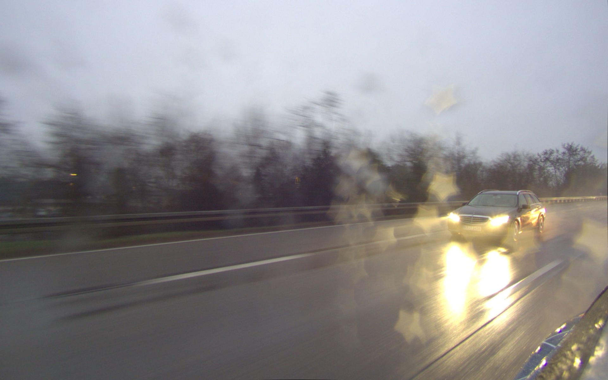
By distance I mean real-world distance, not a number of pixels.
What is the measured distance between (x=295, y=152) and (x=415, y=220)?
674 cm

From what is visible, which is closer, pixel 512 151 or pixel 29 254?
pixel 29 254

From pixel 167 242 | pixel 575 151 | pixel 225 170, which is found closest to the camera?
pixel 167 242

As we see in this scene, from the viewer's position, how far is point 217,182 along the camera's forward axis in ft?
42.2

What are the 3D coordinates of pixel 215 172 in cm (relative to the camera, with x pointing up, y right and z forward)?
(57, -348, 1290)

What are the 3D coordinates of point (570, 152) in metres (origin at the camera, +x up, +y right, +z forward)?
(5.66, 47.28, 54.84)

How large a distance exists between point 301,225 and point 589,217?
1616 cm

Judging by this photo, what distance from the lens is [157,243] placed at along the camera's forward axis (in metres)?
8.23

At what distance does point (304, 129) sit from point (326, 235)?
327 inches

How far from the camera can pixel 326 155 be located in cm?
1708

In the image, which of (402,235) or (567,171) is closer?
(402,235)

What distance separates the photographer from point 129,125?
13.6 m

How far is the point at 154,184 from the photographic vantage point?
38.7 feet

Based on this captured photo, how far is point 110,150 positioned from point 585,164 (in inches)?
2847

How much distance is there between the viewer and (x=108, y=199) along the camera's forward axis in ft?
34.2

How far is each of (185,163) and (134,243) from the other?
4.67 m

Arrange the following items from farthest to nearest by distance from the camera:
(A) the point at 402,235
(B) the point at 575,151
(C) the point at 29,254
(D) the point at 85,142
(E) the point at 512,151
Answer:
(B) the point at 575,151
(E) the point at 512,151
(D) the point at 85,142
(A) the point at 402,235
(C) the point at 29,254

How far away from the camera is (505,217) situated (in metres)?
9.15

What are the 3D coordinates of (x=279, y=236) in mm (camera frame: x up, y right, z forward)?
(-1467, -616, 9617)

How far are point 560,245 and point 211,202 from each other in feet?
37.1

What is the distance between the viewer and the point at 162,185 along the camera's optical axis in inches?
458

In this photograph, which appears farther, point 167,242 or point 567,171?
point 567,171

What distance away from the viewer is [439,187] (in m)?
24.8
